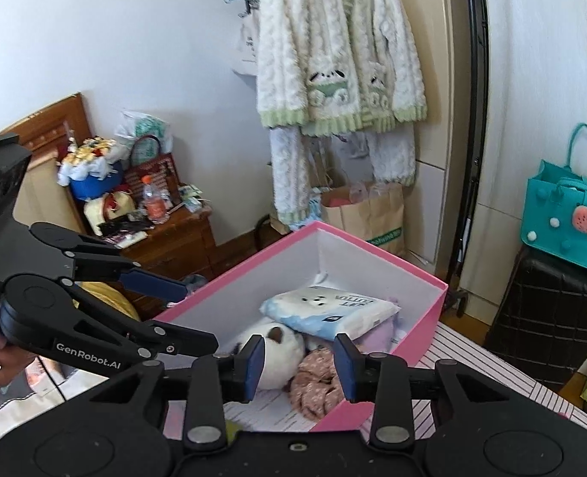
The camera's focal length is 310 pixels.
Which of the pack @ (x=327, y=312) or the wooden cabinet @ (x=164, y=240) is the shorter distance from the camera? the pack
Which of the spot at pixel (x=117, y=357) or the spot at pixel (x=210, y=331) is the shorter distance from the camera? the spot at pixel (x=117, y=357)
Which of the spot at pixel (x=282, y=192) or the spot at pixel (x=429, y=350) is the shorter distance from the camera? the spot at pixel (x=429, y=350)
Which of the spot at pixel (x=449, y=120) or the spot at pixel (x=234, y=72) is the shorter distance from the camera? the spot at pixel (x=449, y=120)
